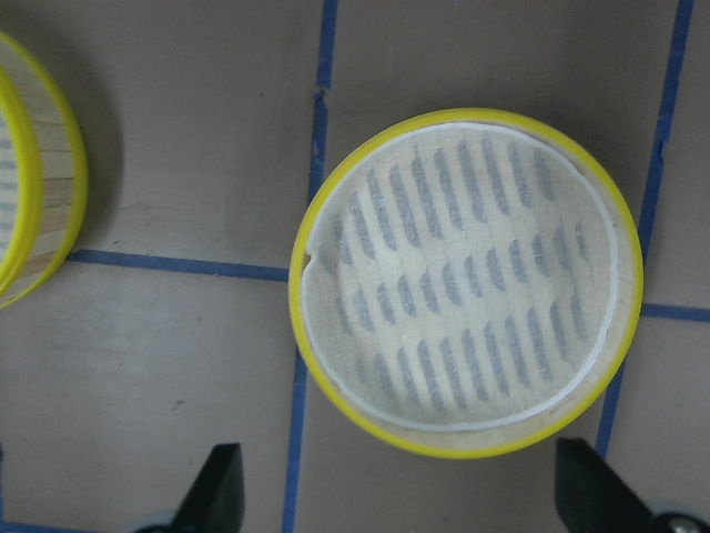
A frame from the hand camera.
<question>So how far away from us is the spot at pixel <234, 408> in this picture?</question>
<answer>The spot at pixel <234, 408> sits 40.9cm from the camera.</answer>
<question>Determine whether the spot at pixel <357, 138> is positioned at a distance of less than 51cm from the camera. Return a boolean.</question>
<answer>true</answer>
<question>Is the spot at pixel <627, 239> nearer than 17cm to the camera or not? Return a boolean.</question>
<answer>false</answer>
<question>Is the spot at pixel <692, 304> at less than 70cm from the camera? Return a boolean.</question>
<answer>true</answer>
<question>what is distance between the spot at pixel <277, 293> and the spot at pixel <417, 404></question>
<answer>The segment joining the spot at pixel <277, 293> and the spot at pixel <417, 404> has a length of 13.3cm.</answer>
<question>How far do you reckon the spot at pixel <627, 239> is from the spot at pixel <358, 203>?</question>
<answer>The 3D distance between the spot at pixel <627, 239> and the spot at pixel <358, 203> comes to 17.1cm.</answer>
<question>Work out how far the spot at pixel <358, 203> is from the camera's viewpoint.</question>
<answer>The distance from the camera to the spot at pixel <358, 203> is 35.5cm.</answer>
<question>What distance separates the spot at pixel <277, 293> from the camera?</question>
<answer>Measured from the camera, the spot at pixel <277, 293> is 39.2cm away.</answer>
